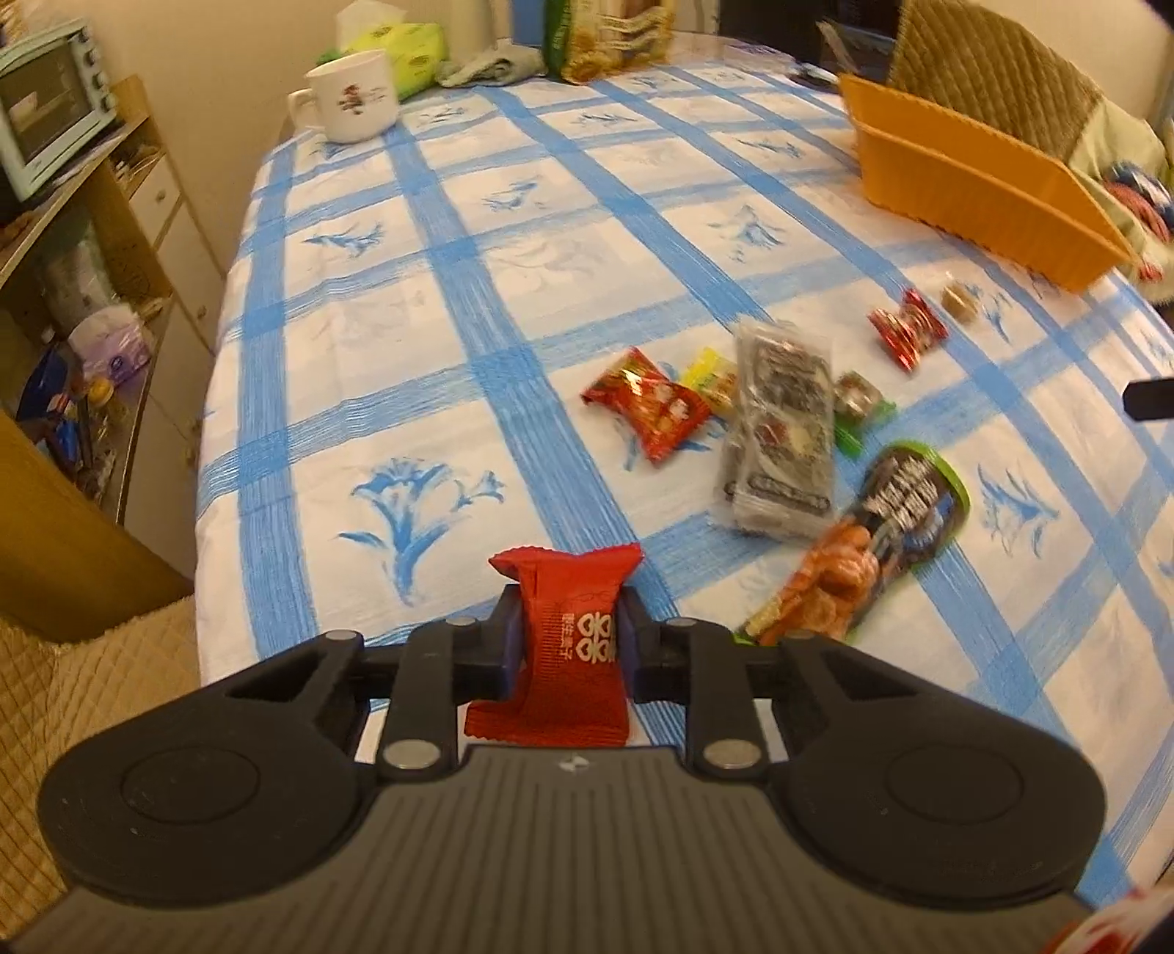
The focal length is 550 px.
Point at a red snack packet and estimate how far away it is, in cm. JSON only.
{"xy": [662, 409], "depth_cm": 20.9}
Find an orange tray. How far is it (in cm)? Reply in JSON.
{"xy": [935, 166], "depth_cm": 27.2}
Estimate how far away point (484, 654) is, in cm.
9.6
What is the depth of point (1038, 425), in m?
0.213
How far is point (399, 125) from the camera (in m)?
0.454
